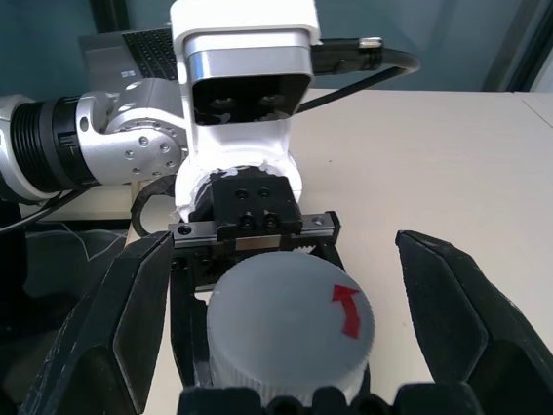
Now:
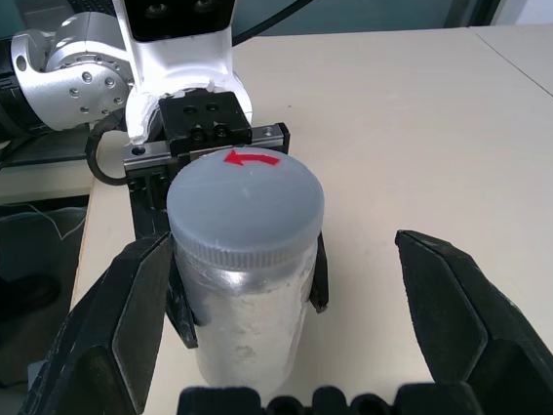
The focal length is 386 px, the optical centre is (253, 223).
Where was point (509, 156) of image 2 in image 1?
out of view
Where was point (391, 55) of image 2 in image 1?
[434, 114]
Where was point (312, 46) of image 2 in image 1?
[355, 100]
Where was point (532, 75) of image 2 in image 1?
out of view
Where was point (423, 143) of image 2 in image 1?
[465, 209]
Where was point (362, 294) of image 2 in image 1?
[394, 369]
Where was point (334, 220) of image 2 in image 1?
[368, 284]
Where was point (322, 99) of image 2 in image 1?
[362, 154]
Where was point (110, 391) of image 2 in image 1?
on the gripper
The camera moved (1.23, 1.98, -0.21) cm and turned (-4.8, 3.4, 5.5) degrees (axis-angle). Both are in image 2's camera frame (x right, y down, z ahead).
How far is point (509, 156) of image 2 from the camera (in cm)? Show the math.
In image 1: out of view, so can't triangulate
Depth by eye ≈ 43.9 cm
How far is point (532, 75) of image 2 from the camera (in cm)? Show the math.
In image 1: out of view, so can't triangulate
Depth by eye ≈ 58.1 cm
